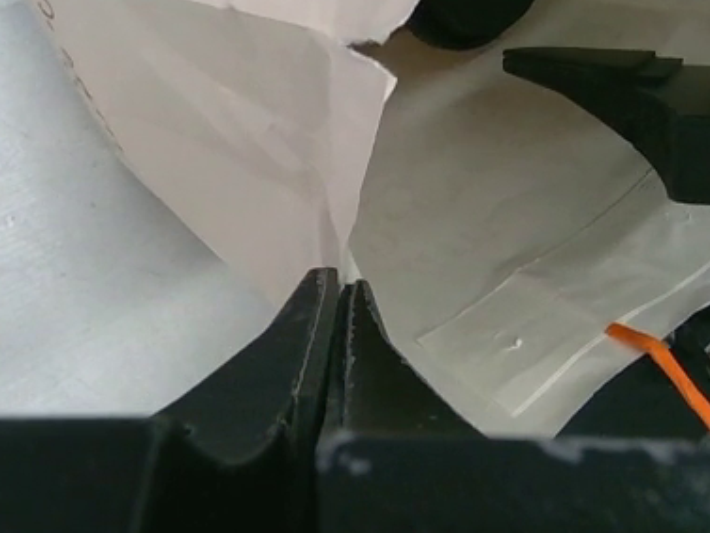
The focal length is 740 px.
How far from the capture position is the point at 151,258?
0.375 metres

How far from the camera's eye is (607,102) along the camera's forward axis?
8.66 inches

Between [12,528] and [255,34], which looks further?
[255,34]

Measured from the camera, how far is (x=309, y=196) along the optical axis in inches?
5.99

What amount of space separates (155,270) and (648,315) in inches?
9.57

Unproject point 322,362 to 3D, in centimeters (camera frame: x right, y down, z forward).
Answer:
(-0.4, 1.2, 9.8)

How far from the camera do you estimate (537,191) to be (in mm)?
275

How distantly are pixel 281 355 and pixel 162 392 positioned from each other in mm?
288

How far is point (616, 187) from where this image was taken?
25.9 centimetres

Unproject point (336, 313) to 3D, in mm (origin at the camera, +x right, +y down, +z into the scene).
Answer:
(-3, 7, 121)

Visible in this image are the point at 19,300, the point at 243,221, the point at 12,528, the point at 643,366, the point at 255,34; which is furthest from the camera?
the point at 643,366

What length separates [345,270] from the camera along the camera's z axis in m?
0.143

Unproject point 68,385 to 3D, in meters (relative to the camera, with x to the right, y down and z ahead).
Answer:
(-0.134, 0.055, 0.353)

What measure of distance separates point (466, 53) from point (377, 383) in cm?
26.8

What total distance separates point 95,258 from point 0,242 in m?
0.043

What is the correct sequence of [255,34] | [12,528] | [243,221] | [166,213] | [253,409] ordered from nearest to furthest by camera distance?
[12,528] → [253,409] → [255,34] → [243,221] → [166,213]

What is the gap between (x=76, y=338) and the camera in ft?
1.167

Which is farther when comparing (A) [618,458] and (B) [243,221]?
(B) [243,221]

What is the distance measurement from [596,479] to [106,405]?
1.168 feet

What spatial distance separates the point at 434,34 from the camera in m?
0.317

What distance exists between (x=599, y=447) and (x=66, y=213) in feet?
1.180

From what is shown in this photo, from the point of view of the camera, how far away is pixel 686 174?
0.180 meters

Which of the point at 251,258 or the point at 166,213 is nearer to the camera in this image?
the point at 251,258
